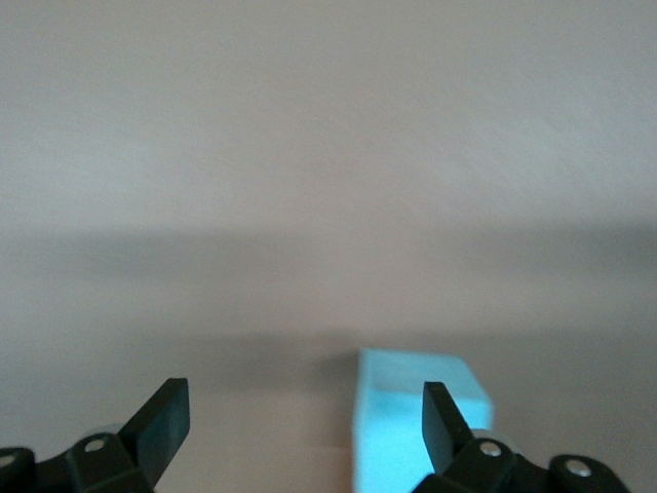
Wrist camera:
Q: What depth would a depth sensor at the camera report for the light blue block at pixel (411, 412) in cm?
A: 19.6 cm
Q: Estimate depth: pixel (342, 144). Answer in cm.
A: 23.7 cm
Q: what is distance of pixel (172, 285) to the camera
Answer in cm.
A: 25.5 cm
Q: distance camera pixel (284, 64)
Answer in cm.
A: 23.3 cm
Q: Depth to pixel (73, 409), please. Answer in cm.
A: 27.1 cm
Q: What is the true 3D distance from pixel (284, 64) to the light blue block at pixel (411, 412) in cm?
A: 20.5 cm
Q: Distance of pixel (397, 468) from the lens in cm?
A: 19.6 cm
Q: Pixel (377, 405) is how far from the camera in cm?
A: 20.0 cm
